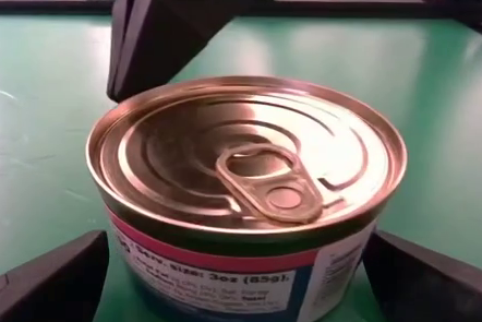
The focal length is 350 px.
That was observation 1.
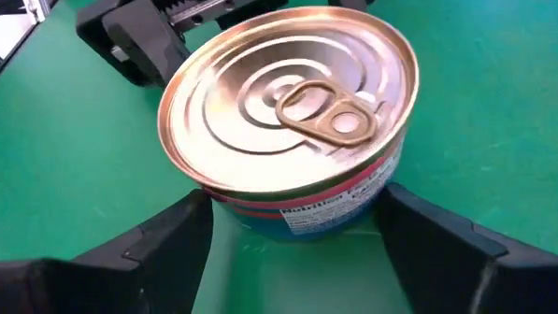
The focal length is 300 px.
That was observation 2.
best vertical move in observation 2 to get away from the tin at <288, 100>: down
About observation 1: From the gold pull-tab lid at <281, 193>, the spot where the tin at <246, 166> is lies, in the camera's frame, 0.7 centimeters left, 0.7 centimeters up and 0.9 centimeters forward.
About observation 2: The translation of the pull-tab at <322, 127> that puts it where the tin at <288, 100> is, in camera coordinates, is 0.9 centimeters left, 0.9 centimeters up and 0.9 centimeters forward.
